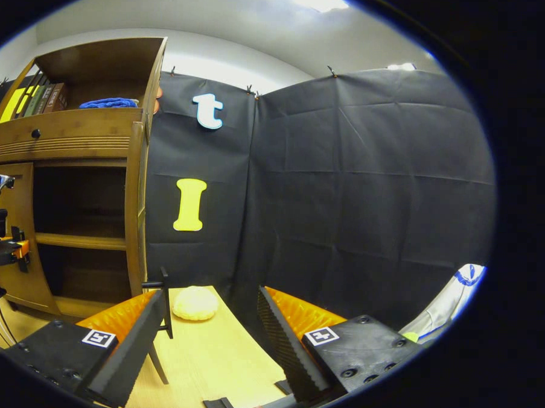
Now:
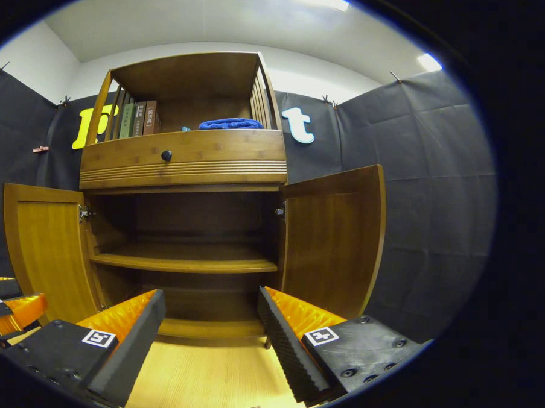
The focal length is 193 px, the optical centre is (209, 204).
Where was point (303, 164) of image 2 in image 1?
[206, 149]
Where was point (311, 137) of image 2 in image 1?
[218, 123]
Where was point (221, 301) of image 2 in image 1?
[108, 282]
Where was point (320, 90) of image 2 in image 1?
[248, 81]
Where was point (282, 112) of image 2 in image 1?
[193, 97]
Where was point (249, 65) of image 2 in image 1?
[152, 50]
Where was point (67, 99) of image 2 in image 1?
[5, 80]
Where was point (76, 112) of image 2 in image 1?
[7, 92]
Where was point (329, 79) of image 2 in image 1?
[266, 72]
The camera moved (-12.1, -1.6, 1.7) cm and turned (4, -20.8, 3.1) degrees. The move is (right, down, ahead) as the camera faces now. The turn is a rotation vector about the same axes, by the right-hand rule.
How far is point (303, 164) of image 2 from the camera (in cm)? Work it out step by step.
In image 1: (206, 149)
Lens distortion: too large to triangulate
Estimated depth: about 57.8 cm
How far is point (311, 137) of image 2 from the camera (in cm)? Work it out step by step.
In image 1: (218, 123)
Lens distortion: too large to triangulate
Estimated depth: about 58.0 cm
